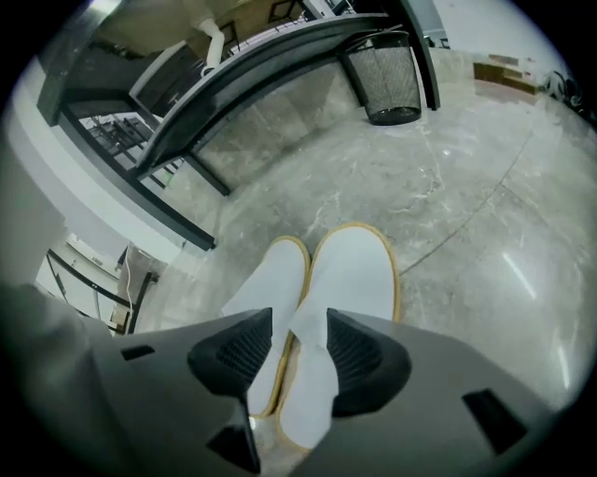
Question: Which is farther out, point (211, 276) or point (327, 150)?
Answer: Point (327, 150) is deeper.

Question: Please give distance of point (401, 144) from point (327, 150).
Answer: About 0.223 m apart.

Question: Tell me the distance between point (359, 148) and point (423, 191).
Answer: It comes to 0.229 m.

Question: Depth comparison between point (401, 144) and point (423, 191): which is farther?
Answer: That's point (401, 144).

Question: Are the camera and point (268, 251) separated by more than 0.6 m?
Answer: no

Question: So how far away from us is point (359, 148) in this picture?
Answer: 0.319 m or so.

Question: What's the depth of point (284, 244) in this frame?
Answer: Roughly 0.243 m.

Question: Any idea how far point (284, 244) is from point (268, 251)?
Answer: My estimate is 0.044 m.

